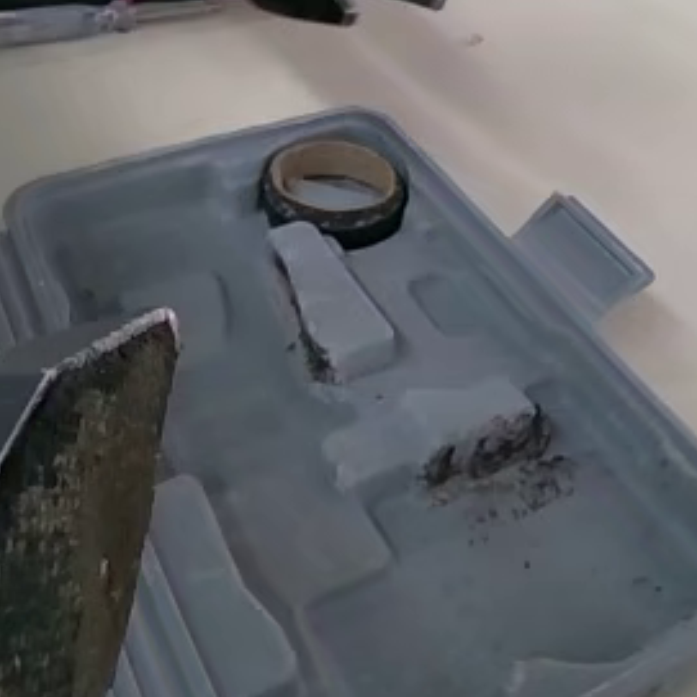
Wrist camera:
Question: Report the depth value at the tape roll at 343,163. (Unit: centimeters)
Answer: Around 31.0 centimeters.

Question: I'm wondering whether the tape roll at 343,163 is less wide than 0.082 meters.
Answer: Yes.

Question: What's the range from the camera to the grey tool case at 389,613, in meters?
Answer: Around 0.203 meters.

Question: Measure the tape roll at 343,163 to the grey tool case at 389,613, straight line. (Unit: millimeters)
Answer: Around 149 millimeters.

